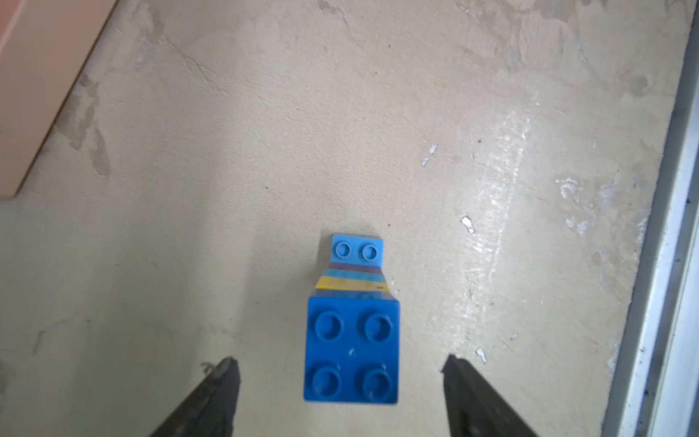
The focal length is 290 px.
What's the distance to the spot at pixel (166,378) from the camera position? It's 19.5 centimetres away.
What is the direct line distance between the spot at pixel (356,83) and the spot at pixel (631,153)? Straight line: 18.2 centimetres.
I want to know how far the spot at pixel (92,214) is from the camera. Somewhere near 19.6 centimetres.
